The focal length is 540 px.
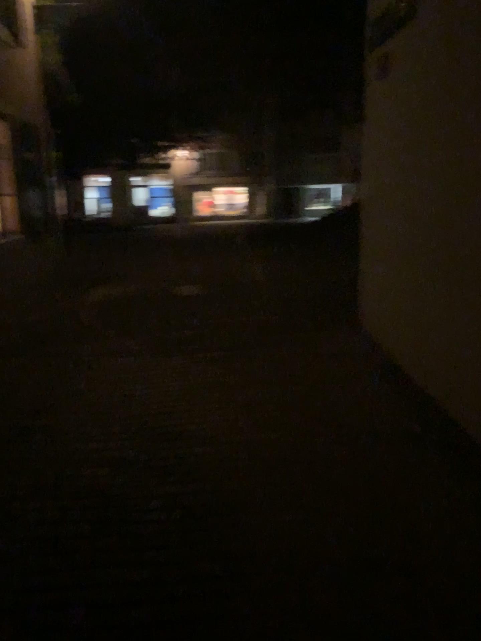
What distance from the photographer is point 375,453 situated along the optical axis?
2.89 m

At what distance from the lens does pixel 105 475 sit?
9.24 feet

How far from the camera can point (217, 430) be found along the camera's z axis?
327 centimetres

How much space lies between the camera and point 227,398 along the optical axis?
3738 mm

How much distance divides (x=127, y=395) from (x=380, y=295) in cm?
197

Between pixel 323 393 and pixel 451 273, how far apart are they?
4.42ft

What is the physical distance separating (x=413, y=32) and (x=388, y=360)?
2.24 m

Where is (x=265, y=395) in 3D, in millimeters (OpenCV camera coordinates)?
(182, 572, 3742)

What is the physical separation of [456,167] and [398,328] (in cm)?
120

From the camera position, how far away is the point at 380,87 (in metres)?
3.73

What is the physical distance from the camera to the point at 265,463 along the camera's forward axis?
2.86 meters

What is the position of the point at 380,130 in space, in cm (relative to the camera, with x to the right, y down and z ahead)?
(100, -130, 381)

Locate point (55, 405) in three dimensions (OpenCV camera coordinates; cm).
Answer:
(-126, 63, 367)

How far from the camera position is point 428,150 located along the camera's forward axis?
116 inches

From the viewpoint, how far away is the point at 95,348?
4812 mm

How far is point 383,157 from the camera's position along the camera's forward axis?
381cm
